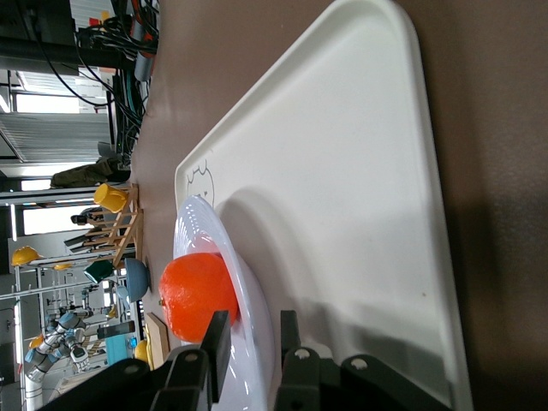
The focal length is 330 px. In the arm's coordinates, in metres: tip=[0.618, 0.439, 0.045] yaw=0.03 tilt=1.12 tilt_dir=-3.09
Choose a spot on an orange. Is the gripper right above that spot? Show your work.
Orange: pixel (197, 288)
Going straight down, the gripper lands at: (319, 311)
Error right in the image ~ -0.082 m
Error up in the image ~ -0.007 m (measured parallel to the ground, though from here the point appears above the landing spot)
Image right, in the arm's axes = (cos(yaw), sin(yaw)) = (cos(0.03), sin(0.03)) = (1.000, 0.030)
Image up, in the arm's axes = (-sin(yaw), cos(yaw)) = (-0.030, 1.000)
Move = error right * image right + error up * image up = -0.082 * (1.000, 0.030) + (-0.007) * (-0.030, 1.000) = (-0.082, -0.009) m
Goal = tip + move = (0.618, 0.439) + (-0.082, -0.009) = (0.536, 0.430) m
Distance to move = sqrt((-0.082)**2 + (-0.009)**2) = 0.082 m
Lined up (within 0.02 m)? 0.082 >= 0.02, so no
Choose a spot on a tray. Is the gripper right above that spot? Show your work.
Tray: pixel (317, 171)
Going straight down, the gripper lands at: (319, 311)
Error right in the image ~ -0.001 m
Error up in the image ~ 0.076 m
Image right, in the arm's axes = (cos(yaw), sin(yaw)) = (cos(0.03), sin(0.03)) = (1.000, 0.030)
Image up, in the arm's axes = (-sin(yaw), cos(yaw)) = (-0.030, 1.000)
Move = error right * image right + error up * image up = -0.001 * (1.000, 0.030) + 0.076 * (-0.030, 1.000) = (-0.003, 0.076) m
Goal = tip + move = (0.618, 0.439) + (-0.003, 0.076) = (0.615, 0.515) m
Distance to move = sqrt((-0.003)**2 + 0.076**2) = 0.076 m
Lined up (within 0.02 m)? 0.076 >= 0.02, so no
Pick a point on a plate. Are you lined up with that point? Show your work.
Plate: pixel (200, 233)
Going straight down, the gripper lands at: (319, 311)
Error right in the image ~ -0.127 m
Error up in the image ~ 0.023 m
Image right, in the arm's axes = (cos(yaw), sin(yaw)) = (cos(0.03), sin(0.03)) = (1.000, 0.030)
Image up, in the arm's axes = (-sin(yaw), cos(yaw)) = (-0.030, 1.000)
Move = error right * image right + error up * image up = -0.127 * (1.000, 0.030) + 0.023 * (-0.030, 1.000) = (-0.128, 0.019) m
Goal = tip + move = (0.618, 0.439) + (-0.128, 0.019) = (0.490, 0.458) m
Distance to move = sqrt((-0.128)**2 + 0.019**2) = 0.129 m
Lined up (within 0.02 m)? 0.129 >= 0.02, so no
